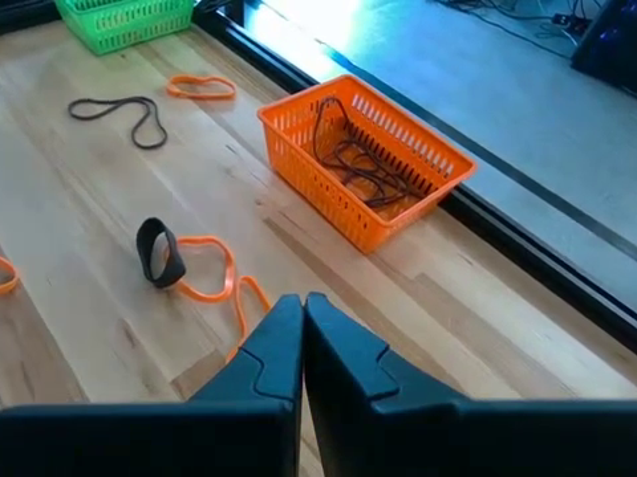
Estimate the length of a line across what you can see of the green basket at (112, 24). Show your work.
Real size ≈ 13.8 cm
Opposite edges: (68, 27), (187, 27)
Size in pixels = 187 - 68 = 119 px
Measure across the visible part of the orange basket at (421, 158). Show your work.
Real size ≈ 11.5 cm
Opposite edges: (309, 201), (398, 107)
Size in pixels = √((398 - 309)² + (201 - 107)²) = 129 px
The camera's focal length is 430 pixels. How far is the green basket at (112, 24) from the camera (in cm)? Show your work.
Depth = focal length × real size / size in pixels = 430 × 13.8 / 119 = 49.9 cm
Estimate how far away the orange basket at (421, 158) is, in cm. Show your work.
Depth = focal length × real size / size in pixels = 430 × 11.5 / 129 = 38.3 cm
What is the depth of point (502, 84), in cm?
211.0
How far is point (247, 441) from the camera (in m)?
0.034
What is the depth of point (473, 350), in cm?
30.5
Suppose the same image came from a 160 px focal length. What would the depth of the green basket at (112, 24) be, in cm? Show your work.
Depth = focal length × real size / size in pixels = 160 × 13.8 / 119 = 18.6 cm
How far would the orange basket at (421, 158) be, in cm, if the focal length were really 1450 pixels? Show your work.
Depth = focal length × real size / size in pixels = 1450 × 11.5 / 129 = 129.3 cm
